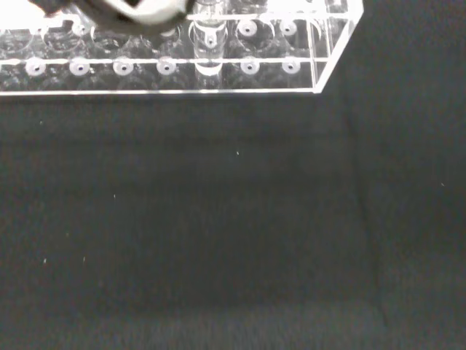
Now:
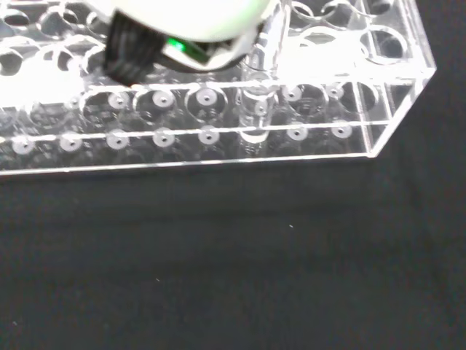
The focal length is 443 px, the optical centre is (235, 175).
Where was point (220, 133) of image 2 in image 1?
[177, 64]
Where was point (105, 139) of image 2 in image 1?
[67, 65]
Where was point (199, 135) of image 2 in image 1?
[157, 66]
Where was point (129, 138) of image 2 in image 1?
[91, 65]
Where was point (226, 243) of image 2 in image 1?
[180, 166]
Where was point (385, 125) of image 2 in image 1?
[325, 63]
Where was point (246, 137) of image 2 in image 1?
[200, 69]
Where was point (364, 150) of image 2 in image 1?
[310, 86]
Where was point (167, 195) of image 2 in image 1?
[128, 120]
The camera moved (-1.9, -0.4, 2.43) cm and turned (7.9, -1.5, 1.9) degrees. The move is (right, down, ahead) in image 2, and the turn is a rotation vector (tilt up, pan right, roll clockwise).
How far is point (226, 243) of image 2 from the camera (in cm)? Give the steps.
In image 1: (180, 166)
Lens distortion: small
With the camera's turn undone = (180, 166) rotated by (-7.9, 1.5, -1.9) degrees = (192, 229)
Parallax in x = 192 − 226 = -34 px
Pixels from centre = 192 − 235 = -43 px
Depth = (focal length × move right − pixels from centre × move ahead) ÷ parallax = (443 × (-1.9) − (-43) × 2.43) ÷ (-34) = (-841.7 − (-104.49)) ÷ (-34) = -737.21 ÷ (-34) = 21.7 cm
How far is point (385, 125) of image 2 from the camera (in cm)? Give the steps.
In image 1: (325, 63)
Lens distortion: small
With the camera's turn undone = (325, 63) rotated by (-7.9, 1.5, -1.9) degrees = (332, 123)
Parallax in x = 332 − 385 = -53 px
Pixels from centre = 332 − 235 = 97 px
Depth = (focal length × move right − pixels from centre × move ahead) ÷ parallax = (443 × (-1.9) − 97 × 2.43) ÷ (-53) = (-841.7 − 235.71) ÷ (-53) = -1077.41 ÷ (-53) = 20.3 cm
